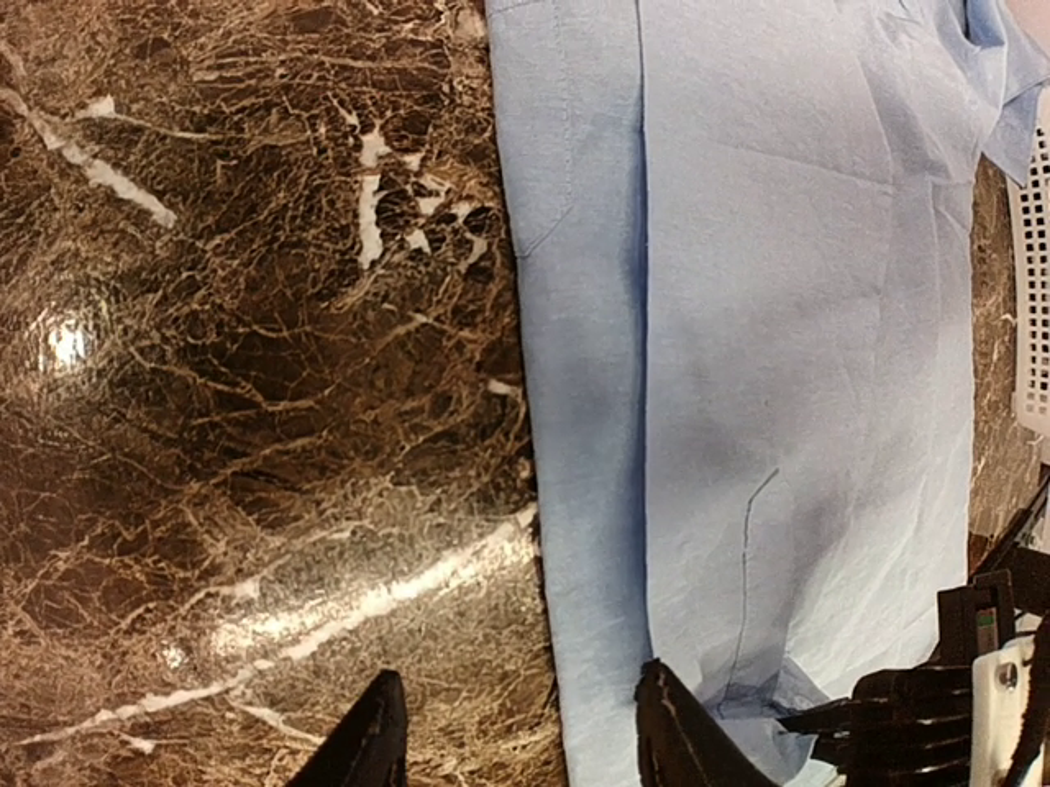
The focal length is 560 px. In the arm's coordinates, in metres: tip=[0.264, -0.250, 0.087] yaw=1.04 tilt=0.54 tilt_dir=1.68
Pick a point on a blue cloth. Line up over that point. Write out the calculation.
Blue cloth: pixel (739, 179)
Going straight down, the gripper lands at: (412, 558)
Gap right in the image ≈ 0.123 m
Gap up in the image ≈ 0.122 m
Image right, in the arm's axes = (cos(yaw), sin(yaw)) = (cos(1.04), sin(1.04)) = (0.506, 0.862)
Image up, in the arm's axes = (-sin(yaw), cos(yaw)) = (-0.862, 0.506)
Move = gap right × image right + gap up × image up = 0.123 × (0.506, 0.862) + 0.122 × (-0.862, 0.506) = (-0.043, 0.168) m
Goal = tip + move = (0.264, -0.250) + (-0.043, 0.168) = (0.221, -0.082) m
Distance to move = √((-0.043)² + 0.168²) = 0.173 m
Already lined up (within 0.02 m)? 0.173 ≥ 0.02, so no
